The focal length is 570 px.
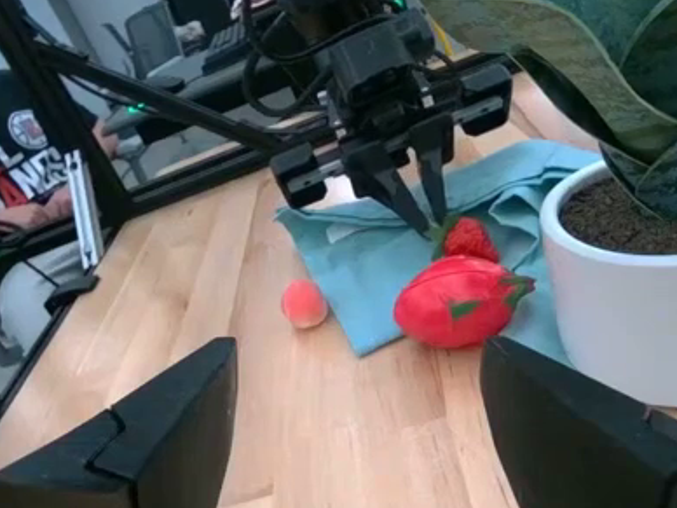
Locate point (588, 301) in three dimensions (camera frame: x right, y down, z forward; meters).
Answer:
(0.103, 0.020, 0.238)

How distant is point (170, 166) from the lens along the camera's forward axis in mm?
797

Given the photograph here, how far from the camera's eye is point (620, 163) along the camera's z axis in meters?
0.224

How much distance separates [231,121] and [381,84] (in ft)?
1.211

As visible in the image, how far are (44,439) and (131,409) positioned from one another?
389 mm

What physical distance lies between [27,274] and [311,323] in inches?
20.14

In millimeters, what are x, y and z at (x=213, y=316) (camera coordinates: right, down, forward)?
(-102, 51, 456)

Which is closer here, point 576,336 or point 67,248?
point 576,336

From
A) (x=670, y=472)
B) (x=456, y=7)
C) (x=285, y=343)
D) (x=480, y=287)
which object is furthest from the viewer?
(x=285, y=343)

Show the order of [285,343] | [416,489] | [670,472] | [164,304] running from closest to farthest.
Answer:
[670,472], [416,489], [285,343], [164,304]

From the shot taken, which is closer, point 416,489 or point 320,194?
point 416,489

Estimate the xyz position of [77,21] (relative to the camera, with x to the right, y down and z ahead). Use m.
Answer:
(-1.962, -1.742, 4.155)

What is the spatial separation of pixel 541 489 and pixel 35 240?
83.5cm

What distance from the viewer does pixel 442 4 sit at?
0.159 m

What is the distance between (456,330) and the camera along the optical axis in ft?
0.982

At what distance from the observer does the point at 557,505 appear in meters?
0.082

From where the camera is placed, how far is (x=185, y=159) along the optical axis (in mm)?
797

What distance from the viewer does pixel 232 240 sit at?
22.57 inches

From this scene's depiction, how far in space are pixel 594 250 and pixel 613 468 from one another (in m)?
0.170

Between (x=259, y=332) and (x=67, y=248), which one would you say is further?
(x=67, y=248)

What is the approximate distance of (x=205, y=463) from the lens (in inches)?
3.15

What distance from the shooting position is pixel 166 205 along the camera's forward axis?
0.738m

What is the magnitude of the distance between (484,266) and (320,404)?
0.119 metres
